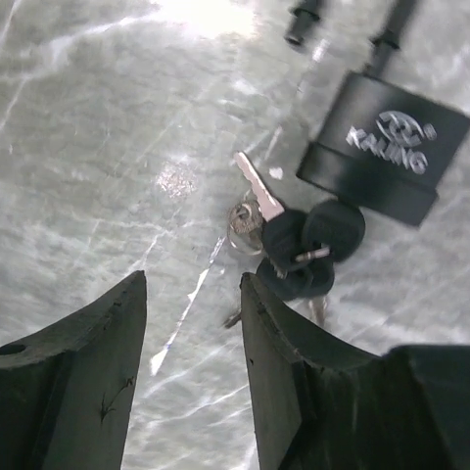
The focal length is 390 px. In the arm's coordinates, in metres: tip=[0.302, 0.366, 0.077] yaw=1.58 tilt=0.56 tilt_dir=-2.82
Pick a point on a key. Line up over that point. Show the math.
Key: at (334, 225)
Going straight down, the gripper lands at: (218, 229)
Error right in the picture ≈ 0.056 m
Error up in the picture ≈ 0.011 m
Picture right, in the arm's axes = (cos(yaw), sin(yaw)) = (cos(1.58), sin(1.58)) = (-0.009, 1.000)
Picture up, in the arm's axes = (-sin(yaw), cos(yaw)) = (-1.000, -0.009)
Move = error right × picture right + error up × picture up = 0.056 × (-0.009, 1.000) + 0.011 × (-1.000, -0.009) = (-0.012, 0.056) m
New position = tip + move = (0.302, 0.366) + (-0.012, 0.056) = (0.290, 0.422) m
Length of the move = √((-0.012)² + 0.056²) = 0.057 m
Already lined up (within 0.02 m)? 0.057 ≥ 0.02, so no
